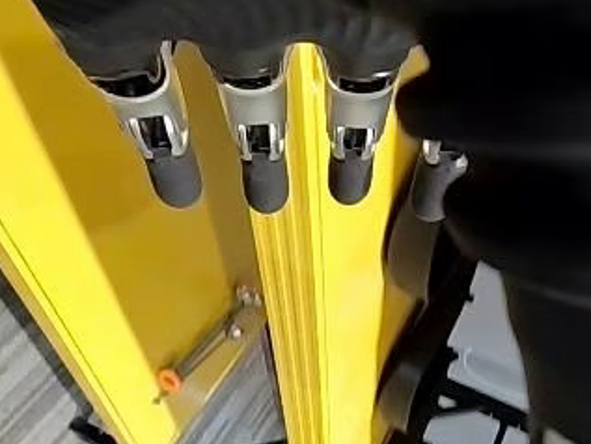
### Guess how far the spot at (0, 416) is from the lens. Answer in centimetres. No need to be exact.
About 89 cm.

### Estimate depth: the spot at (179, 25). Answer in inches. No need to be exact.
About 4 in.

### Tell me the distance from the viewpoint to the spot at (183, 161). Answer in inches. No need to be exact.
About 7 in.

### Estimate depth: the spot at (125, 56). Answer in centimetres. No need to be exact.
About 11 cm.

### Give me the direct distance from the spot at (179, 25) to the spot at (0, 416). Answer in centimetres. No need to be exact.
About 97 cm.

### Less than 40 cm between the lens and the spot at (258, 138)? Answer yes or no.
Yes.

